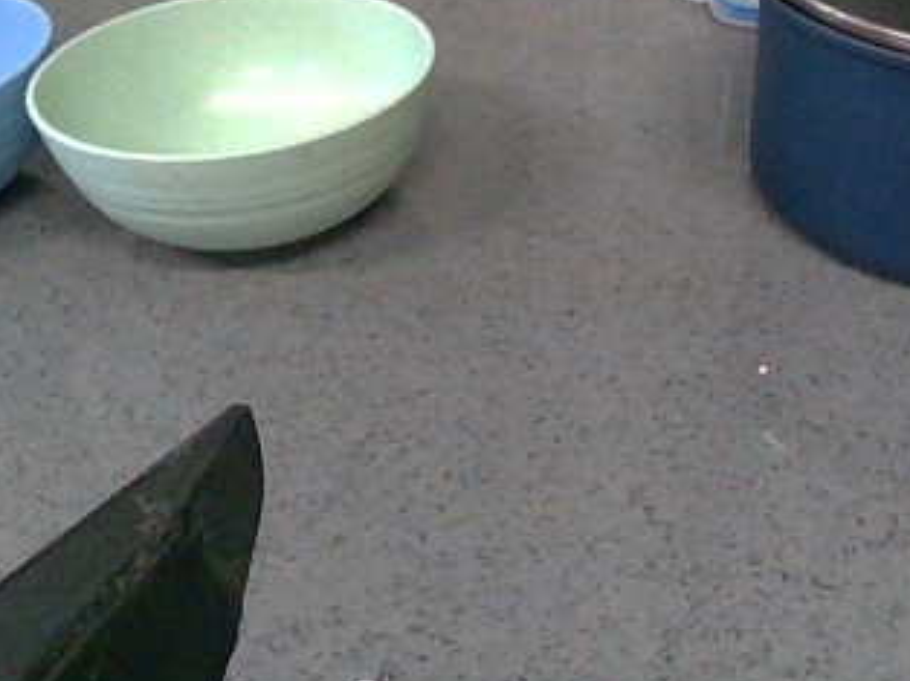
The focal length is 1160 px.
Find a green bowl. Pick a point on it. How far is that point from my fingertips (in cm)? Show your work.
Where the fingertips would meet: pixel (712, 438), depth ≈ 10.0 cm
Green bowl: pixel (244, 120), depth ≈ 44.7 cm
Ahead = object depth − fingertip depth = 44.7 − 10.0 = 34.7 cm
Right of the fingertips ≈ -15.4 cm
Down from the fingertips ≈ -4.5 cm
Total distance = √(ahead² + right² + down²) = √(34.7² + (-15.4)² + (-4.5)²) = 38.2 cm
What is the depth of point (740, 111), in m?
0.484
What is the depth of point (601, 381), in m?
0.338
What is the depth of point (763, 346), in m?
0.353
